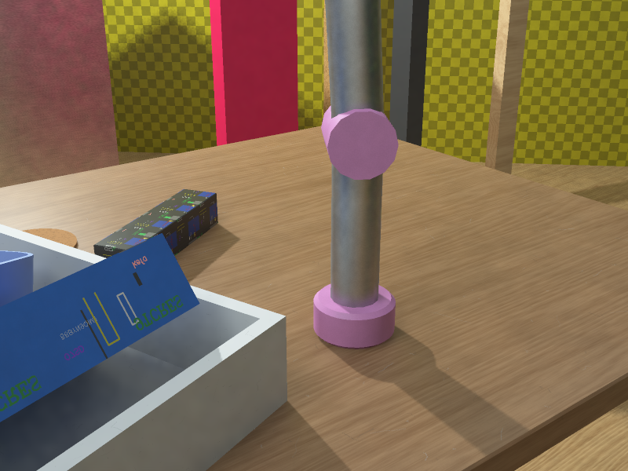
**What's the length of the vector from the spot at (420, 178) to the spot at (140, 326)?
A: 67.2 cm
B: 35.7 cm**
A

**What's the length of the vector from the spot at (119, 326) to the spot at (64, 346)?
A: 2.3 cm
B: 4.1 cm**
B

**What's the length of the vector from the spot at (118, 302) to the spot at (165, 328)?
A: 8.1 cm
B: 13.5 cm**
B

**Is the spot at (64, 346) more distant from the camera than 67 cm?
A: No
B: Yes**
A

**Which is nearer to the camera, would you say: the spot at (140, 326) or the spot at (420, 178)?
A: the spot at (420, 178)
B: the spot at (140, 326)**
B

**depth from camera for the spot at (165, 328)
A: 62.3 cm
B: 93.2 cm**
A

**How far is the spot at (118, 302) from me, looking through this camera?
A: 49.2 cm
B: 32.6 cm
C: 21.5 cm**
A

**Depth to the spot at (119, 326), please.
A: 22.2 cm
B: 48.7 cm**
B

